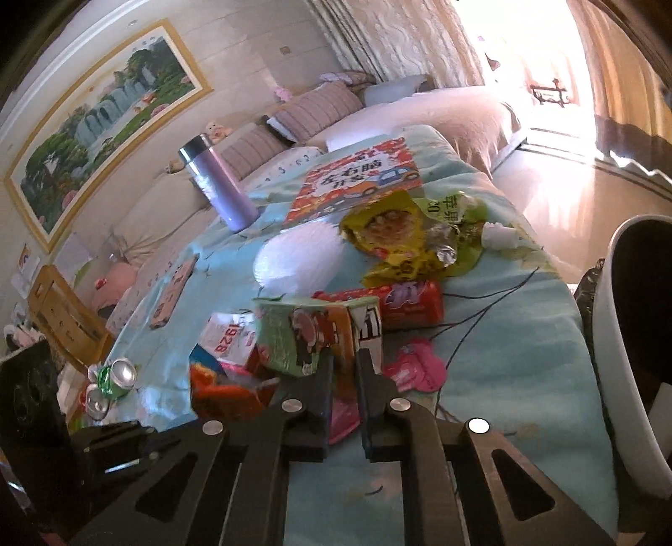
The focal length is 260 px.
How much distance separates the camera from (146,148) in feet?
4.533

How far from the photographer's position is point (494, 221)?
17.1 cm

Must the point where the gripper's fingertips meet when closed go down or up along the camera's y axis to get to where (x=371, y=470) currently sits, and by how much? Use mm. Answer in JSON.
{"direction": "down", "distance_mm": 59}

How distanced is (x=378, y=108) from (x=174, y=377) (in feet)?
5.938

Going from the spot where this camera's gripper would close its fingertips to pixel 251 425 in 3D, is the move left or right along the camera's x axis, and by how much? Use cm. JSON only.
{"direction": "left", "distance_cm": 2.9}

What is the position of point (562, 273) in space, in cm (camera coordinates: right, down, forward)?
(15.2, -1.0, 12.9)

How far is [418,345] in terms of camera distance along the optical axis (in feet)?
0.491

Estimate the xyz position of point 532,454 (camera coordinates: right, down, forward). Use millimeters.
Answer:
(88, 77, 76)

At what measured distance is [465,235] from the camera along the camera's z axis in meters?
0.171

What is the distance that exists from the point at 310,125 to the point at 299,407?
6.439ft

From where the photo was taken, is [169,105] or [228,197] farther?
[169,105]

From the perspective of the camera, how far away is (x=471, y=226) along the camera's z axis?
0.568 feet

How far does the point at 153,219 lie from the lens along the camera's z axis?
4.936 ft

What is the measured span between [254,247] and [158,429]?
262 millimetres

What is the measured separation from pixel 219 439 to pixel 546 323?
16.2 centimetres

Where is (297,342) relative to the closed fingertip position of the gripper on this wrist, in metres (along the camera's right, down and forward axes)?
(-0.025, -0.006, 0.012)

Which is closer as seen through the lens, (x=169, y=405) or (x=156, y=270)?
(x=169, y=405)

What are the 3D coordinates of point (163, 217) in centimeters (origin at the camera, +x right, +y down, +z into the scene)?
(-131.9, -52.7, 153.6)

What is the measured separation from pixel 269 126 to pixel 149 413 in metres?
2.118

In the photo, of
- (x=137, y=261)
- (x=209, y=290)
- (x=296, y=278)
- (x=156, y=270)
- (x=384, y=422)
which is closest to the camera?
(x=384, y=422)

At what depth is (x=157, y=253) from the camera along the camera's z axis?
1482 millimetres

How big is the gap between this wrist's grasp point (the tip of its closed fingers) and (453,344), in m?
0.066

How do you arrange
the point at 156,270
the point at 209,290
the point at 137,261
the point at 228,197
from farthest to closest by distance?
the point at 137,261
the point at 156,270
the point at 228,197
the point at 209,290

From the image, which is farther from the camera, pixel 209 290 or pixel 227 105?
pixel 227 105

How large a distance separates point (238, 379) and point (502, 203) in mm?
262

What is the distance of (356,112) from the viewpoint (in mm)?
1640

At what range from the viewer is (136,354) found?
33.1 cm
